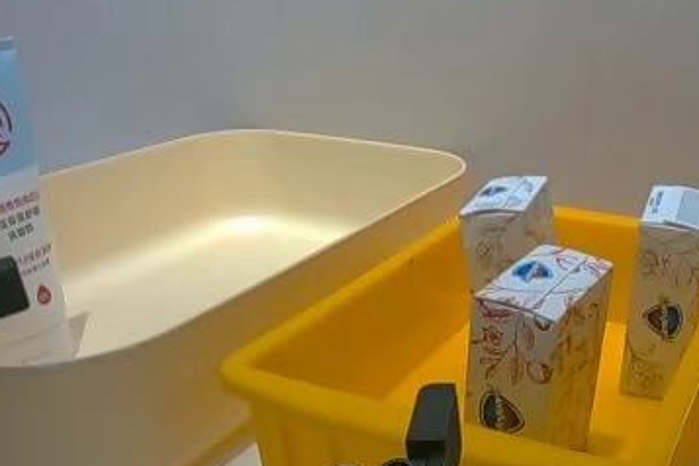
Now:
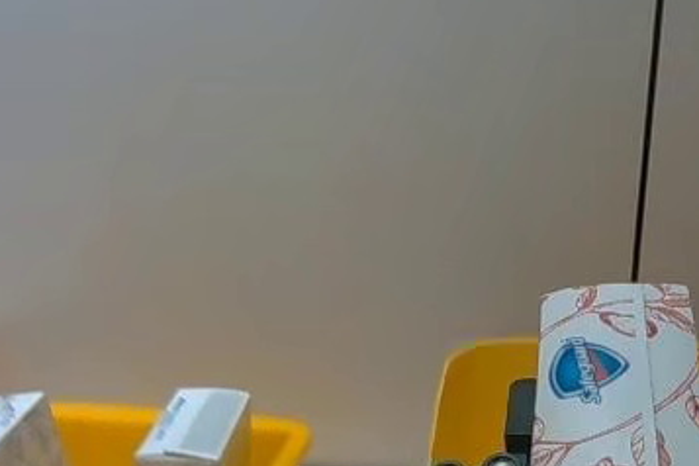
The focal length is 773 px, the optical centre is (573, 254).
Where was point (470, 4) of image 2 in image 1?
out of view
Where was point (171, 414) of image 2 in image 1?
[656, 199]
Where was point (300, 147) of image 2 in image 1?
out of view
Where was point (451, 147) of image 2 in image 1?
out of view
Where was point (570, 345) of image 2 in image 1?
out of view
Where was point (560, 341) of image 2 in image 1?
out of view
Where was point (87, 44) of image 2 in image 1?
out of view
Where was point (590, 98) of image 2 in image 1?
out of view
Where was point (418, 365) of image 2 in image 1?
out of view
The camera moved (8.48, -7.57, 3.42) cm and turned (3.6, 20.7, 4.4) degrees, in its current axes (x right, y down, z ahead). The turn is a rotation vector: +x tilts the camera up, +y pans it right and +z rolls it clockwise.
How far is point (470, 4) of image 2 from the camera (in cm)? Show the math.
Same point in image 1: out of view, so can't triangulate
Depth by eye ≈ 41.8 cm
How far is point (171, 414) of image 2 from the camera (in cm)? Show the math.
Same point in image 1: (656, 199)
Lens distortion: small
Without the rotation = (656, 199) rotated by (-3.6, -20.7, -4.4) degrees = (370, 252)
Disparity in x = 370 - 171 = 199 px
Pixels from centre = 370 - 573 = -203 px
Depth = (focal length * move right - pixels from centre * move ahead) / disparity = (773 * 8.48 - (-203) * 3.42) / 199 = (6555.04 - (-694.26)) / 199 = 7249.3 / 199 = 36.4 cm
